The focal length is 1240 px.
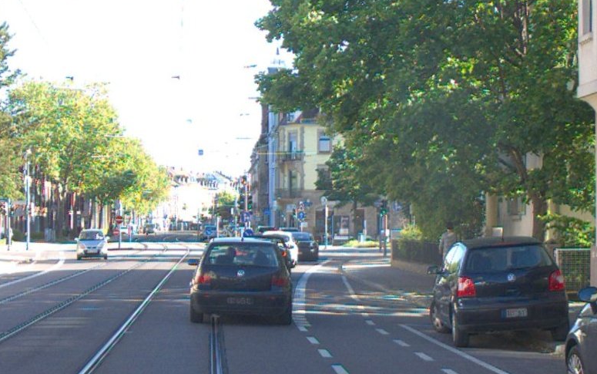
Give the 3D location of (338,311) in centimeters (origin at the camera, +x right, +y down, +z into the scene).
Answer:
(78, 230, 2414)

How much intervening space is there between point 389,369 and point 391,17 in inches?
546

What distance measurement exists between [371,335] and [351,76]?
942 centimetres

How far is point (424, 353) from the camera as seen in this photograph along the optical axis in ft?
53.1

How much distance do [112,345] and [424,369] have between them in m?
4.68

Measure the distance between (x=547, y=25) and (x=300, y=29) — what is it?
16.9ft

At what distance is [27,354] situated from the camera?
608 inches

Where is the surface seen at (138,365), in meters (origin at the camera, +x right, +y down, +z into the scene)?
(-1.82, 1.93, 13.95)

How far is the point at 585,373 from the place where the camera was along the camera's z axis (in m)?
11.6

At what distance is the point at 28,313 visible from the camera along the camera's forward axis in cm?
2275

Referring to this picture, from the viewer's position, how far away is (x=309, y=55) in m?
26.9

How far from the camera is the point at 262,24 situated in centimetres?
3031

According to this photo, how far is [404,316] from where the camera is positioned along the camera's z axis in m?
23.4

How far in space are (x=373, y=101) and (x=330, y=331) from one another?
849 cm

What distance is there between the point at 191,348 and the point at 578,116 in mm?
11232

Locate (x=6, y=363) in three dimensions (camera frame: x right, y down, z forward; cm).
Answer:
(-340, 195, 1429)

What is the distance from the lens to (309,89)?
29300 millimetres

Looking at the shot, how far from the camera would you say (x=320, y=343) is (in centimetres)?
1738
